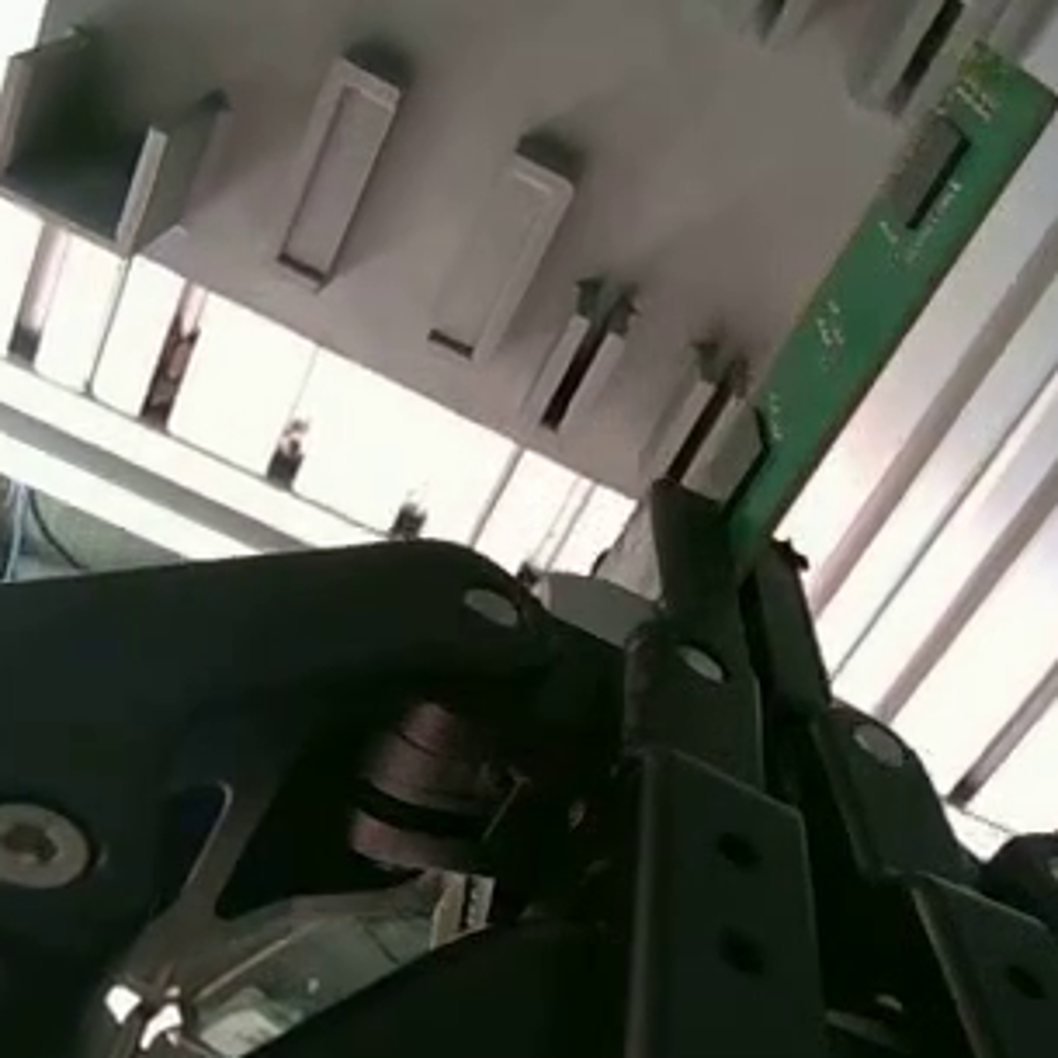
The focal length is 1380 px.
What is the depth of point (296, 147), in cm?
34.9
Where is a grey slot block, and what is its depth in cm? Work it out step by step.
Position in the image: (359, 109)
Opposite edges: (293, 276), (370, 71)
Apparent size = √((370 − 293)² + (276 − 71)²) = 219 px
Actual size ≈ 5.5 cm
Distance = focal length × actual size / apparent size = 1380 × 5.5 / 219 = 34.7 cm
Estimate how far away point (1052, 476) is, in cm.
39.3
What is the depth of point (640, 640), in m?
0.126
